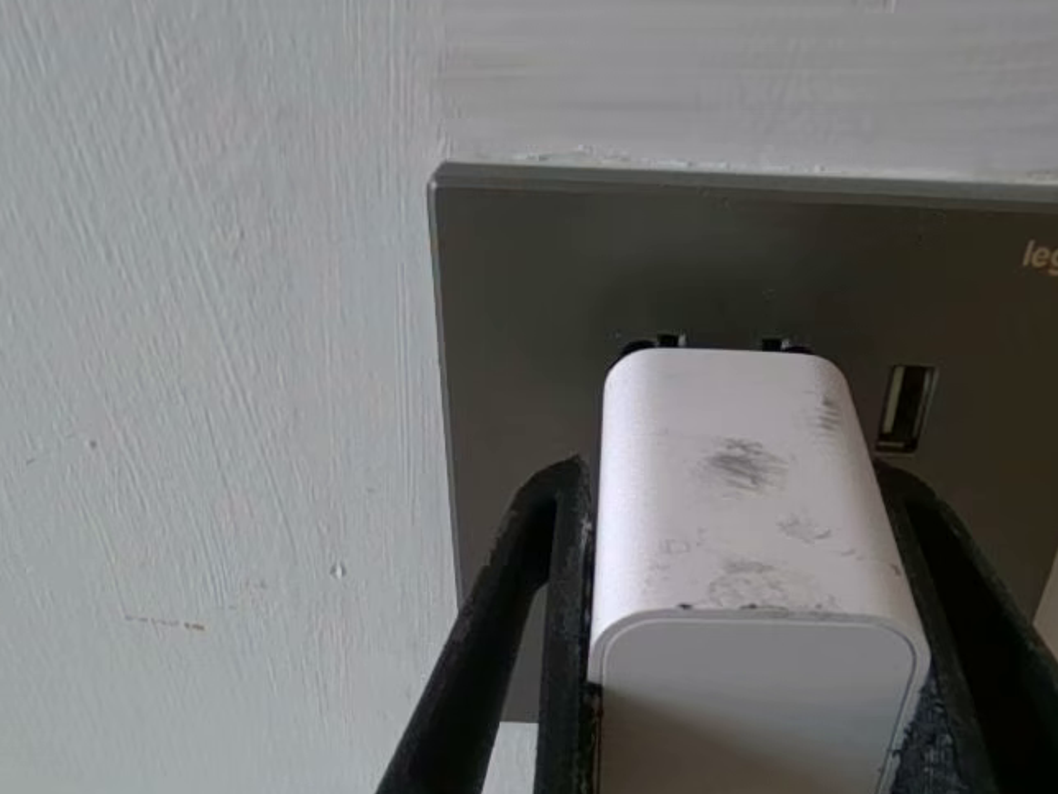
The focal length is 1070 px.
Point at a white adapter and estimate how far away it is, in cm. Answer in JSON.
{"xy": [758, 655], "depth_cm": 9.0}
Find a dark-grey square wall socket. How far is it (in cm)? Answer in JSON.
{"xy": [963, 290], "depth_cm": 12.3}
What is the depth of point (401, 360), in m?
0.140
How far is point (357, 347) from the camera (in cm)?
13.9
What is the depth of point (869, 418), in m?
0.134
